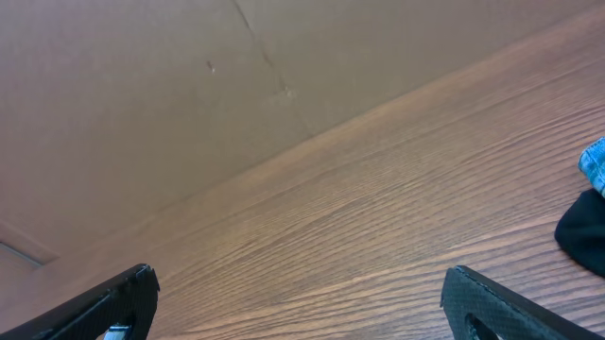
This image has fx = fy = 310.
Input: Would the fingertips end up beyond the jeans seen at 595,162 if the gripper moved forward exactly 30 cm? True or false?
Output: True
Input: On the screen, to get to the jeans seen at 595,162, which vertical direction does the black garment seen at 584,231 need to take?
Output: Up
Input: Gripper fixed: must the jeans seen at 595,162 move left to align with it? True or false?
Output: True
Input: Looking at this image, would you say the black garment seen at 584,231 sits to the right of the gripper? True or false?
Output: True
